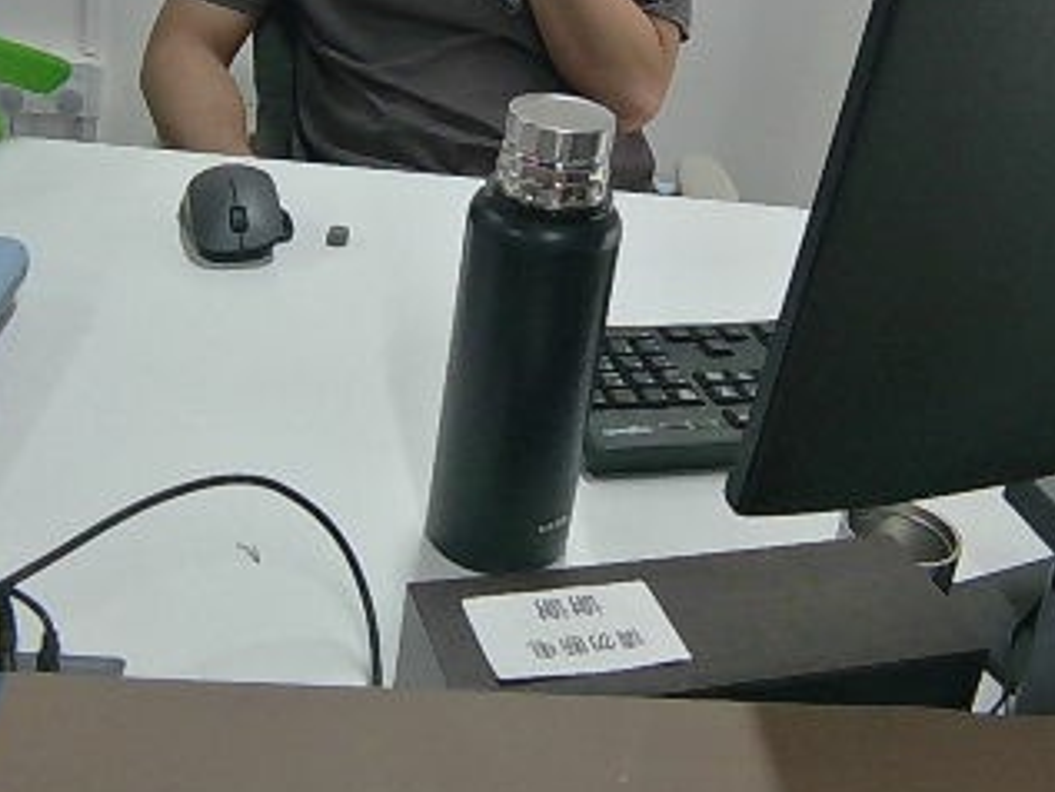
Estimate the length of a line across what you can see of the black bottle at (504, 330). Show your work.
True size ≈ 6.5 cm
Edge pixels: (455, 322), (596, 346)
Size in pixels = sqrt((596 - 455)^2 + (346 - 322)^2) = 143 px
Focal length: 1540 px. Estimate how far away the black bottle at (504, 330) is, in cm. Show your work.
Depth = focal length * true size / size in pixels = 1540 * 6.5 / 143 = 70.0 cm
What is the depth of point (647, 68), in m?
1.471
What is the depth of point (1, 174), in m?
1.068
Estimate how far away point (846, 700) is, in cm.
60.6
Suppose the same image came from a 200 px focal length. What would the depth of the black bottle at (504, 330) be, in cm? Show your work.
Depth = focal length * true size / size in pixels = 200 * 6.5 / 143 = 9.1 cm
